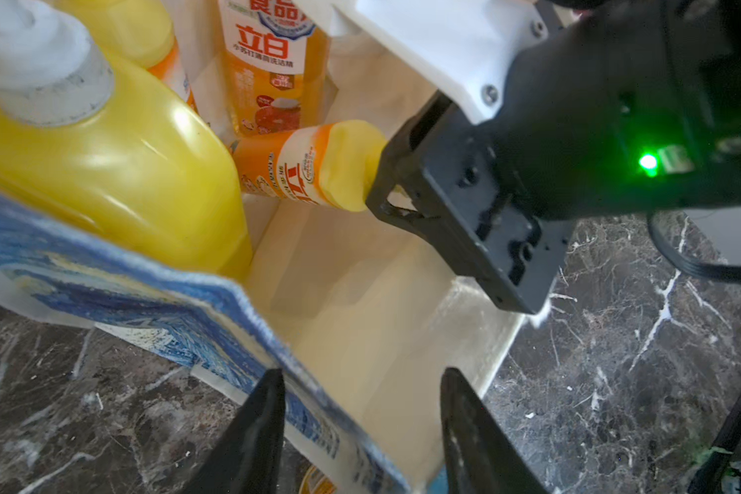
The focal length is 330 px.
<question>Suppose a laser rangefinder on the camera measures both. Which reflection returns sooner, the amber bottle @ (267, 44) or the big yellow pump bottle @ (105, 159)?
A. the amber bottle
B. the big yellow pump bottle</question>
<answer>B</answer>
<question>Which side of the amber bottle @ (267, 44), right or left in the camera view, faces away from the big yellow pump bottle @ (105, 159)?
A. left
B. right</question>
<answer>B</answer>
<question>If the camera fired its flash, would the amber bottle @ (267, 44) catch more of that light than the big yellow pump bottle @ (105, 159)?
A. no
B. yes</question>
<answer>A</answer>
<question>Between the big yellow pump bottle @ (105, 159) and the image centre, which has the larger pixel x-coordinate, the object or the centre?
A. the object
B. the centre</question>
<answer>B</answer>
